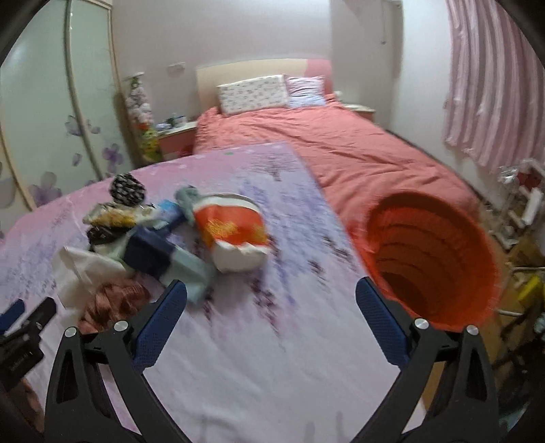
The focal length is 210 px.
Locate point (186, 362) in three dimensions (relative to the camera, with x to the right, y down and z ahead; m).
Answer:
(-0.076, 0.124, 0.144)

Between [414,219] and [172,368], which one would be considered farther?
[414,219]

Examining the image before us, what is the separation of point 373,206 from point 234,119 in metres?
1.646

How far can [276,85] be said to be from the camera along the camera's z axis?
69.87 inches

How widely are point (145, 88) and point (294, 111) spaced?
159.4cm

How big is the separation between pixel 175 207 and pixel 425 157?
1.367 meters

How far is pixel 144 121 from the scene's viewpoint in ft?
5.460

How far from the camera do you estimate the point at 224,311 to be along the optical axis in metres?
0.184

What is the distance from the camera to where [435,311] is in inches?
12.06

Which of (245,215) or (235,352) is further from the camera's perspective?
(245,215)

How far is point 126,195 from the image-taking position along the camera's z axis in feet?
1.016

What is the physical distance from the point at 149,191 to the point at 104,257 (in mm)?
204

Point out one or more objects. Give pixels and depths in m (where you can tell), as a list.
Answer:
- crushed orange-and-white cup (235,235): 0.210 m
- orange basket (477,239)

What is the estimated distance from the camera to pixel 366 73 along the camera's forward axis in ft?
6.595

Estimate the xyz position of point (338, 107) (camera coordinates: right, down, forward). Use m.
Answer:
(0.667, -1.158, 1.833)

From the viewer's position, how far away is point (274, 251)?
0.778ft

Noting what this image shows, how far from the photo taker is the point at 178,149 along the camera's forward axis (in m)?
1.827

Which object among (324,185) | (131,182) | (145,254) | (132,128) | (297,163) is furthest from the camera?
(132,128)
